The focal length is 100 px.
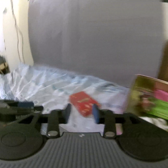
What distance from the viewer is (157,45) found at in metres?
0.286

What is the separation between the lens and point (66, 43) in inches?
19.01

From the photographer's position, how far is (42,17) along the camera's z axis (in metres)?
0.464

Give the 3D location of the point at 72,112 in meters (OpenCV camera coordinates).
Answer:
(-0.034, 0.083, 0.274)

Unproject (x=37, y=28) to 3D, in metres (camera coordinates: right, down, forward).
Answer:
(-0.311, -0.373, 0.521)

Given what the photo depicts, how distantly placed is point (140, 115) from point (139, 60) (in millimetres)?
229

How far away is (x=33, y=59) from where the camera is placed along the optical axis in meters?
0.674

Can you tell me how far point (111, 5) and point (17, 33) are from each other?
0.749 m

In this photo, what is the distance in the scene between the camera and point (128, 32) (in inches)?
12.79

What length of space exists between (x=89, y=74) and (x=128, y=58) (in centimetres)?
21.8

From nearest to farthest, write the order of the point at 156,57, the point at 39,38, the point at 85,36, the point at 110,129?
1. the point at 110,129
2. the point at 156,57
3. the point at 85,36
4. the point at 39,38

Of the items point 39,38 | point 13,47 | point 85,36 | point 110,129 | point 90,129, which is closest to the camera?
point 110,129

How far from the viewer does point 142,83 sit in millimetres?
367

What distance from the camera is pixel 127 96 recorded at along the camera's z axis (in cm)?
33.2

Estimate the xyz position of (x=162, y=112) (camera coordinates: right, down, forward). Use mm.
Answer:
(236, 86, 212)

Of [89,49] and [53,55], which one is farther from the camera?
[53,55]

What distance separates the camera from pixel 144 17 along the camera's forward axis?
0.258 meters

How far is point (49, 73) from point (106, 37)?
0.333 metres

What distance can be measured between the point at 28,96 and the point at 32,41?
49.4cm

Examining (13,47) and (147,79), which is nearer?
(147,79)

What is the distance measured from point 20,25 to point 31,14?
17.4 centimetres

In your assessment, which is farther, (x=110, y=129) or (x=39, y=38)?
(x=39, y=38)

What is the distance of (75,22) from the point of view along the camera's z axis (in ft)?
1.320
